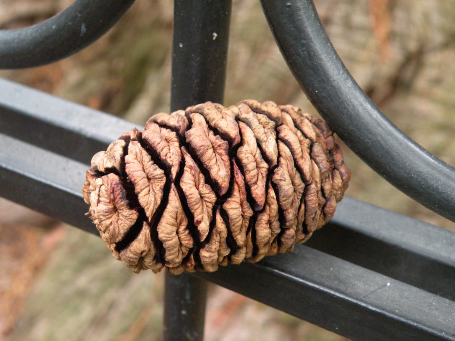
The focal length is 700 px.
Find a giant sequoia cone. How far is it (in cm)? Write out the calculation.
Position in the image: (215, 185)
Edges: (88, 212), (342, 161)
Size in the image = √((342 - 88)² + (212 - 161)²) = 259 px
Actual size ≈ 5.7 cm
Depth = focal length × actual size / size in the image = 700 × 5.7 / 259 = 15.4 cm
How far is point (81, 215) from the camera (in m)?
0.184
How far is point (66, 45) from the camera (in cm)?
17.5
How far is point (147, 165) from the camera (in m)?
0.148
